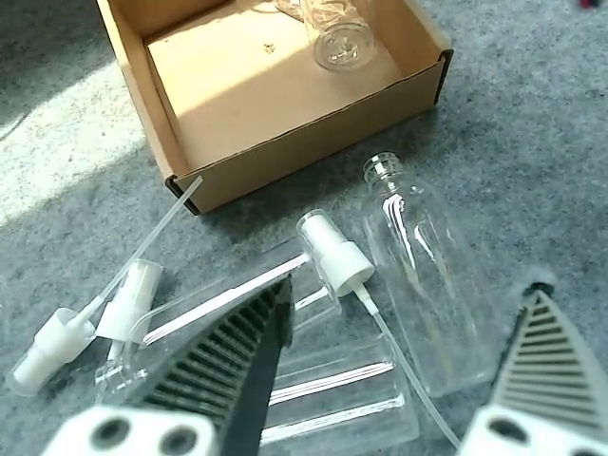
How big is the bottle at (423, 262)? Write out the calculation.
True size ≈ 12.2 cm
Opposite edges: (381, 154), (470, 383)
Size in pixels = √((470 - 381)² + (383 - 154)²) = 246 px
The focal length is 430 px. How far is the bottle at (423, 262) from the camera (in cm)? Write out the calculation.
Distance = focal length × true size / size in pixels = 430 × 12.2 / 246 = 21.3 cm
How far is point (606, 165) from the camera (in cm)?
21.7
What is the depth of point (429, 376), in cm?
19.2
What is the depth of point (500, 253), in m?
0.208
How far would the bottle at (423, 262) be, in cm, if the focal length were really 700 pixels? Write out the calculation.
Distance = focal length × true size / size in pixels = 700 × 12.2 / 246 = 34.7 cm
